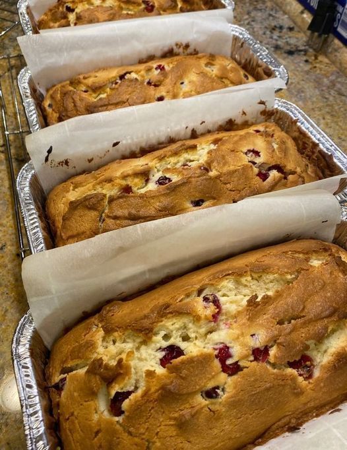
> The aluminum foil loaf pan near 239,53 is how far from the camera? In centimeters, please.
56 cm
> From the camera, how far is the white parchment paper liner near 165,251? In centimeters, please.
41 cm
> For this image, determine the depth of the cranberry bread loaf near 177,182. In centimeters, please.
44 cm
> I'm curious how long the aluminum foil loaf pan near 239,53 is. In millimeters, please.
204 mm
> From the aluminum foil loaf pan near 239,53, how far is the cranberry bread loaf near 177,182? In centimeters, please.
18 cm
